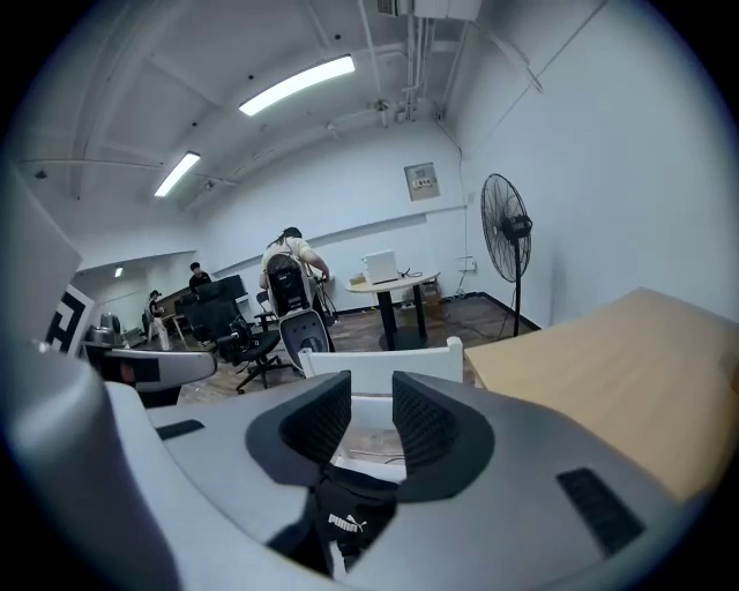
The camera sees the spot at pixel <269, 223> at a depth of 3.06 m.
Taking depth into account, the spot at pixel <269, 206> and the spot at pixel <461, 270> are 3.74 m apart.
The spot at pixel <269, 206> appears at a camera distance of 2.95 m.
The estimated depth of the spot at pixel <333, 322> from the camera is 3.11 m.
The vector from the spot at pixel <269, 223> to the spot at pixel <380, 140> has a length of 2.54 m.
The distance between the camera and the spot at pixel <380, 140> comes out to 2.34 m.
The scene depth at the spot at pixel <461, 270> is 2.73 m.
